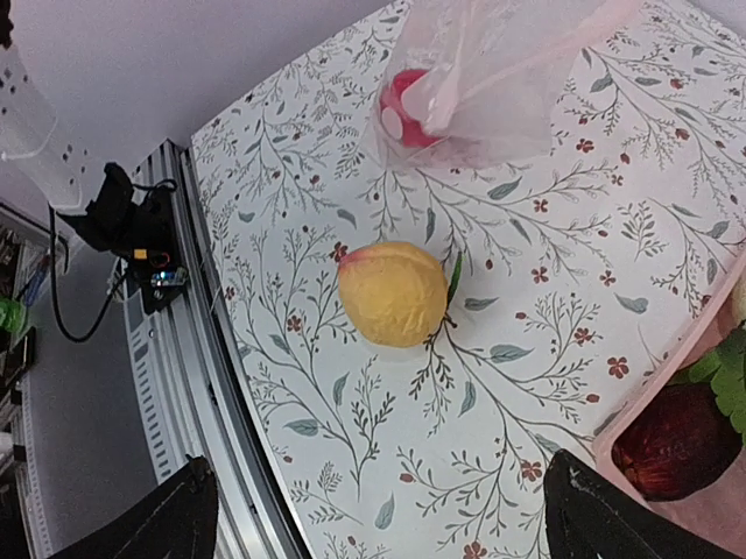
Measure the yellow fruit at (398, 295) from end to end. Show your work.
Physical size: about 7.0 cm
Edge pixels: (340, 295), (447, 295)
Size in the image = 447 - 340 = 107 px
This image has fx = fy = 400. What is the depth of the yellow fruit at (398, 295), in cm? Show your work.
Distance = focal length * physical size / size in the image = 400 * 7.0 / 107 = 26.2 cm
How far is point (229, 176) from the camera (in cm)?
47.0
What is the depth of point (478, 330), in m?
0.293
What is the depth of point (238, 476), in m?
0.315
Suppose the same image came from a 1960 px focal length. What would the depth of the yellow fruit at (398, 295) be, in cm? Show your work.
Distance = focal length * physical size / size in the image = 1960 * 7.0 / 107 = 128.2 cm
